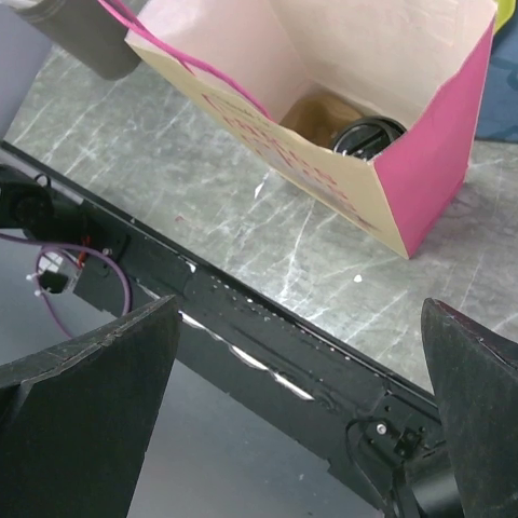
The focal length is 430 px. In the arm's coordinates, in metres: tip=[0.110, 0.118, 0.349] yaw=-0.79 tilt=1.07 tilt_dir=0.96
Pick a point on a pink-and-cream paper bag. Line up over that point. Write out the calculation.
Pink-and-cream paper bag: pixel (424, 162)
Going straight down, the gripper lands at: (412, 322)
Gap right in the image ≈ 0.035 m
Gap up in the image ≈ 0.105 m
Image right, in the arm's axes = (cos(yaw), sin(yaw)) = (cos(-0.79), sin(-0.79)) = (0.704, -0.710)
Image up, in the arm's axes = (-sin(yaw), cos(yaw)) = (0.710, 0.704)
Move = gap right * image right + gap up * image up = 0.035 * (0.704, -0.710) + 0.105 * (0.710, 0.704) = (0.099, 0.049) m
Target = tip + move = (0.110, 0.118) + (0.099, 0.049) = (0.209, 0.167) m
Length of the move = sqrt(0.099^2 + 0.049^2) = 0.110 m
Lined up before moving (within 0.02 m)? 0.110 >= 0.02, so no
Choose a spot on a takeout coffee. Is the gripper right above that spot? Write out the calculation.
Takeout coffee: pixel (368, 137)
Going straight down, the gripper lands at: (412, 322)
Gap right in the image ≈ -0.018 m
Gap up in the image ≈ 0.165 m
Image right, in the arm's axes = (cos(yaw), sin(yaw)) = (cos(-0.79), sin(-0.79)) = (0.704, -0.710)
Image up, in the arm's axes = (-sin(yaw), cos(yaw)) = (0.710, 0.704)
Move = gap right * image right + gap up * image up = -0.018 * (0.704, -0.710) + 0.165 * (0.710, 0.704) = (0.104, 0.129) m
Target = tip + move = (0.110, 0.118) + (0.104, 0.129) = (0.214, 0.247) m
Length of the move = sqrt(0.104^2 + 0.129^2) = 0.166 m
Lined up (within 0.02 m)? 0.166 >= 0.02, so no
